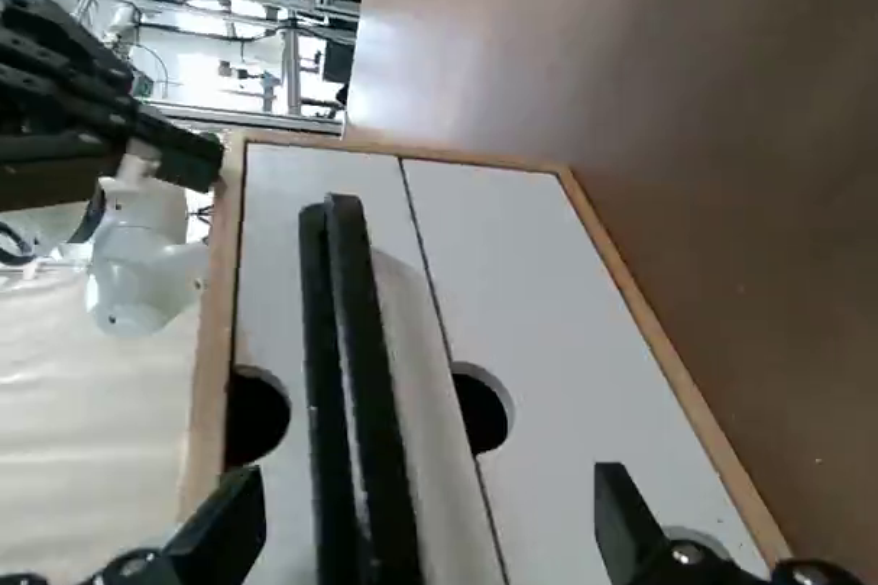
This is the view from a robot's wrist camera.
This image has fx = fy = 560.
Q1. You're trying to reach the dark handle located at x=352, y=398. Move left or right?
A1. The dark handle located at x=352, y=398? left.

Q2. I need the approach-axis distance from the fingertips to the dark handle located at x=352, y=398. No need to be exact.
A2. Looks like 0.01 m.

